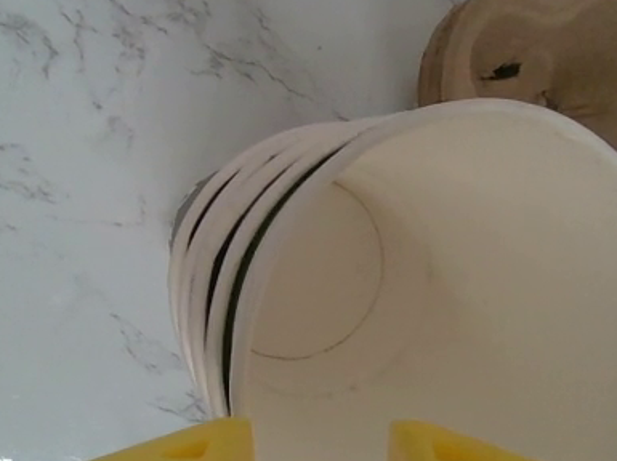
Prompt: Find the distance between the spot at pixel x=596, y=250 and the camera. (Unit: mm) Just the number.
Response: 138

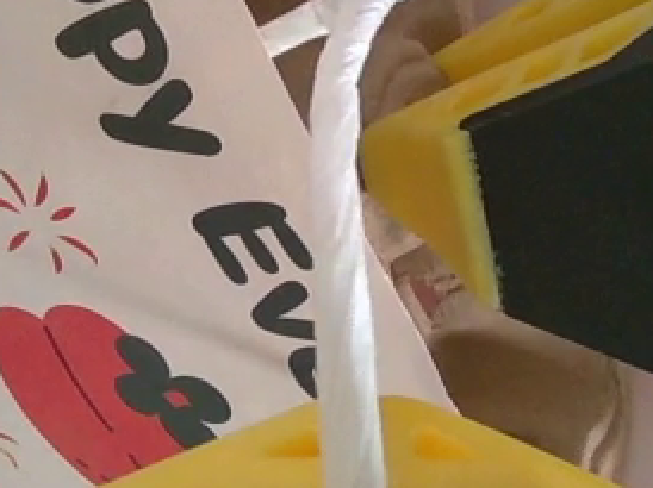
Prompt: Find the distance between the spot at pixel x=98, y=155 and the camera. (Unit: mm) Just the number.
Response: 149

